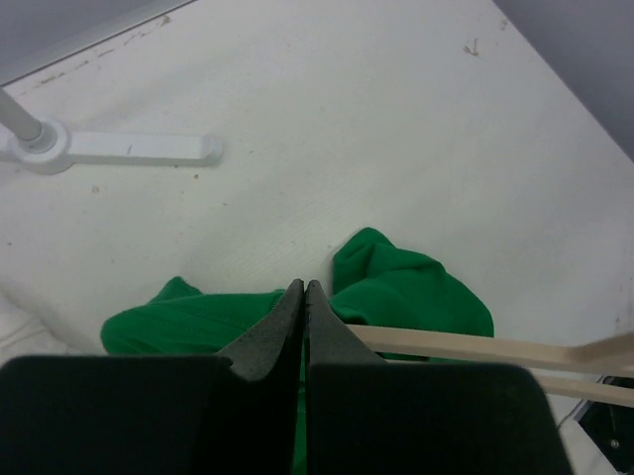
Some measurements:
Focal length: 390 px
What's the range from the camera to point (350, 159)?
=> 48.9 centimetres
What is the distance between the camera and point (44, 111)?
=> 43.5 centimetres
Distance of point (522, 41) relative to point (577, 426)?
=> 54.7 centimetres
